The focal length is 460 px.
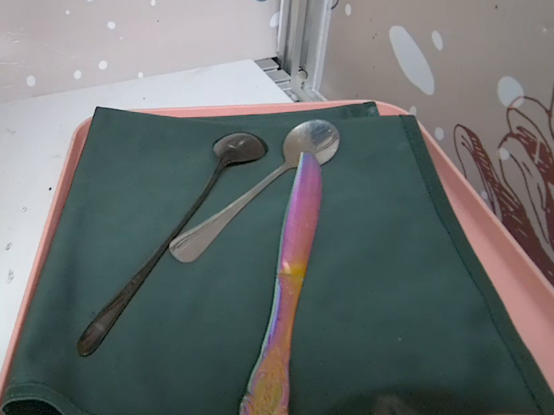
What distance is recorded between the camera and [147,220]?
11.40 inches

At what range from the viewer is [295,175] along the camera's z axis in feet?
1.099

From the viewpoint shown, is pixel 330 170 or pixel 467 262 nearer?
pixel 467 262

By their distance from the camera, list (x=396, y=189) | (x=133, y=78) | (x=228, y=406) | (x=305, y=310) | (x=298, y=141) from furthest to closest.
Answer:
(x=133, y=78)
(x=298, y=141)
(x=396, y=189)
(x=305, y=310)
(x=228, y=406)

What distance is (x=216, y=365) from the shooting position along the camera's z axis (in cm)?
22.7

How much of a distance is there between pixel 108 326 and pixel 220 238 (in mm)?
87

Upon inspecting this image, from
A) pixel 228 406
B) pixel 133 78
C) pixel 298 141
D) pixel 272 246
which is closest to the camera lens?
pixel 228 406

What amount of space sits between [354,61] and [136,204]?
0.282 meters

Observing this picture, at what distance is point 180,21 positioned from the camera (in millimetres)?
483

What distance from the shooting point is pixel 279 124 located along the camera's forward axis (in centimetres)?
38.1

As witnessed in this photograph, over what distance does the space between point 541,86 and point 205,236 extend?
22.0 cm

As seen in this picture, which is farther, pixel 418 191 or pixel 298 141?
pixel 298 141

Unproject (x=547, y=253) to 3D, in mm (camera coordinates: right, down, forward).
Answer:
(162, 24, 359)

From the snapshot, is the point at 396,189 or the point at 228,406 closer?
the point at 228,406

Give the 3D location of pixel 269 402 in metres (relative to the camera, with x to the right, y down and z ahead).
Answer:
(-0.006, 0.079, 0.217)

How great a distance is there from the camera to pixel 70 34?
433mm

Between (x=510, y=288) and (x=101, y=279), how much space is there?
0.217 metres

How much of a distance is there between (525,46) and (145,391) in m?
0.296

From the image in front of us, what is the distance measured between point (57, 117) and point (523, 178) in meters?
0.356

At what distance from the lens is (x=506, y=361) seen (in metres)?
0.255

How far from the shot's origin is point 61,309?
0.750ft

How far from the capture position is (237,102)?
0.424m

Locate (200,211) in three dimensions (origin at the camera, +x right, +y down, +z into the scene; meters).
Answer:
(-0.051, 0.003, 0.300)
